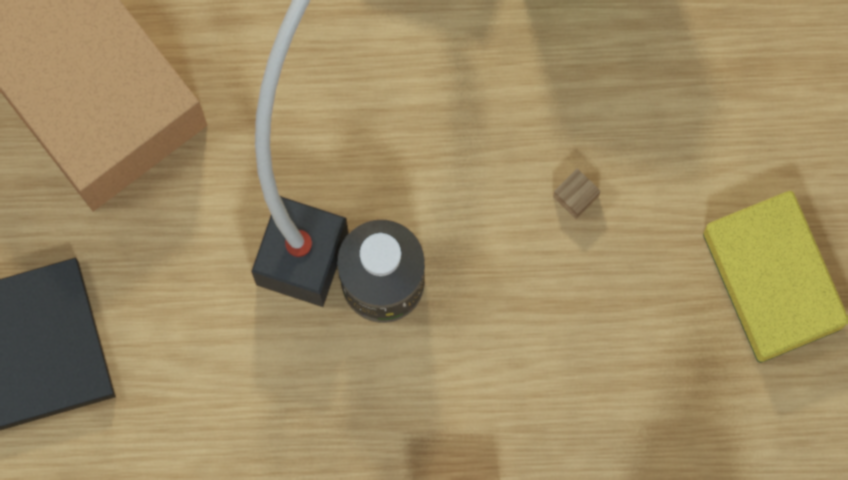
estimated depth of the bottle at pixel (382,270) (centimetres): 230
lens-to-sponge at pixel (775,276) distance (centimetres): 239
the cube at pixel (576,193) depth value (centimetres): 242
distance the sponge at pixel (775,276) to the surface at (14,421) (centimetres): 60
